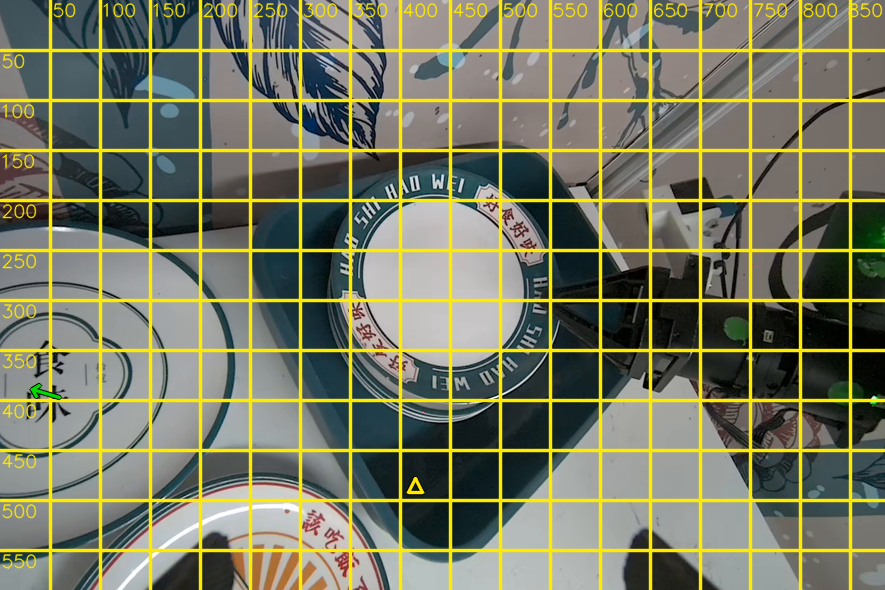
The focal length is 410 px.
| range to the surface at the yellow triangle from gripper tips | 0.239 m |
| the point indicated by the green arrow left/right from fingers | Left: 0.222 m |
